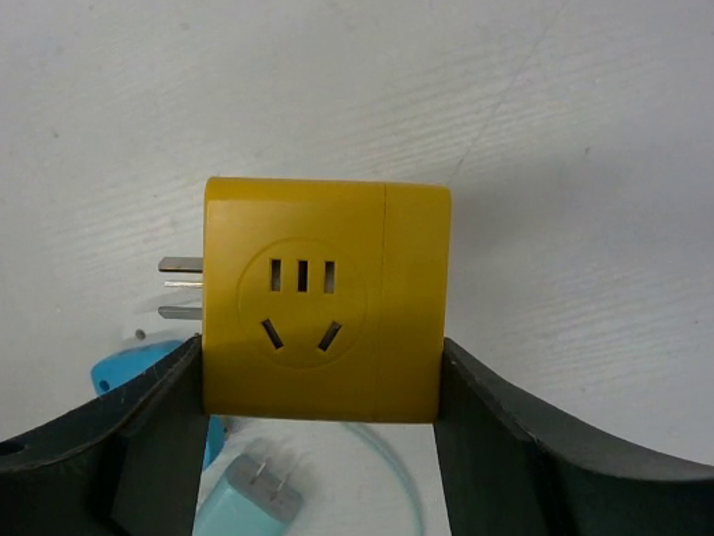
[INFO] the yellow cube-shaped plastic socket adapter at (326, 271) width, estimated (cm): 5.5
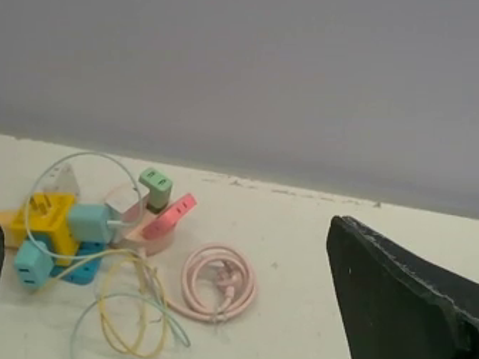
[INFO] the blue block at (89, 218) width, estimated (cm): 4.4
